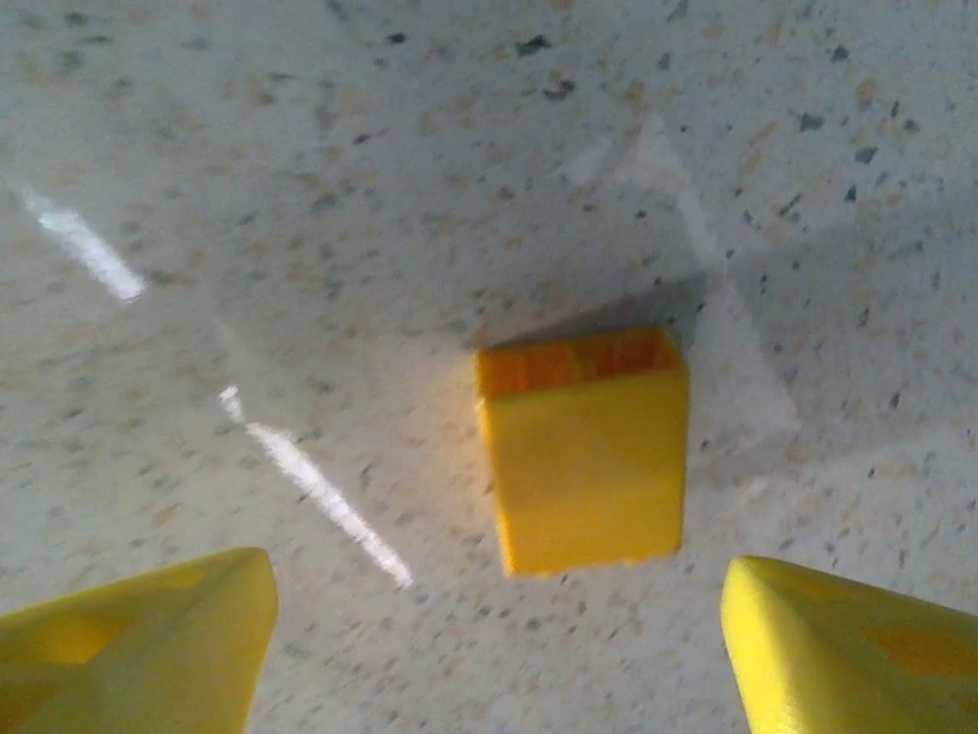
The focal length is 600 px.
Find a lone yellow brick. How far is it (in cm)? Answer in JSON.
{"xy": [589, 451], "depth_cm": 9.2}
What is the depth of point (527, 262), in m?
0.094
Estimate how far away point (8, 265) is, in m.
0.089
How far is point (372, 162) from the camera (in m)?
0.085
